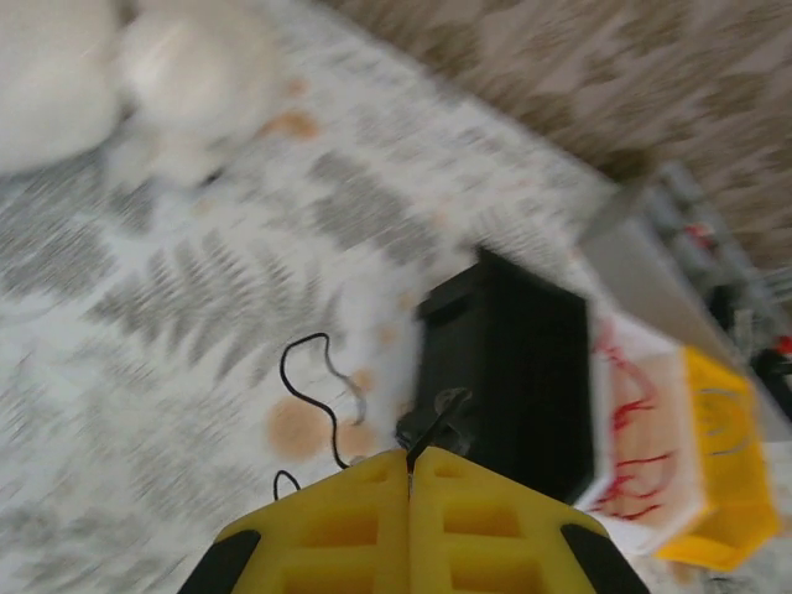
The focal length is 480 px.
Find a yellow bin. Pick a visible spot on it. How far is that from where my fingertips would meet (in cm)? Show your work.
Where the fingertips would meet: pixel (409, 474), depth ≈ 9.4 cm
Yellow bin: pixel (735, 522), depth ≈ 44.5 cm
Ahead = object depth - fingertip depth = 44.5 - 9.4 = 35.1 cm
Right of the fingertips ≈ 31.1 cm
Down from the fingertips ≈ 17.5 cm
Distance = sqrt(ahead^2 + right^2 + down^2) = sqrt(35.1^2 + 31.1^2 + 17.5^2) = 50.1 cm
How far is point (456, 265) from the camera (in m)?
0.43
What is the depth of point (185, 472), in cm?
26.7
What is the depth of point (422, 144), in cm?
46.4
